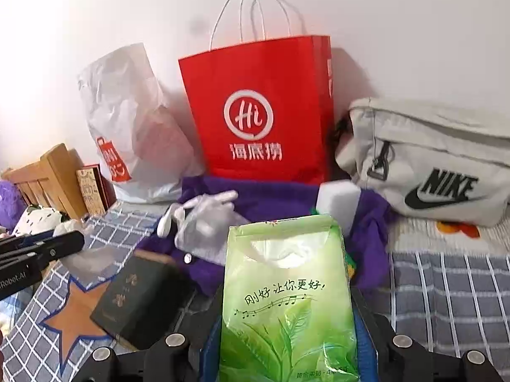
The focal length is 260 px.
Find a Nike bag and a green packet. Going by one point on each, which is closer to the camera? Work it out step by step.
Nike bag: at (438, 162), depth ≈ 32.2 cm
Green packet: at (287, 328), depth ≈ 9.1 cm
Depths: 9.1 < 32.2
Answer: green packet
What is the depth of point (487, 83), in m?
0.318
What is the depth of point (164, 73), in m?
0.465
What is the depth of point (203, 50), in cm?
42.0
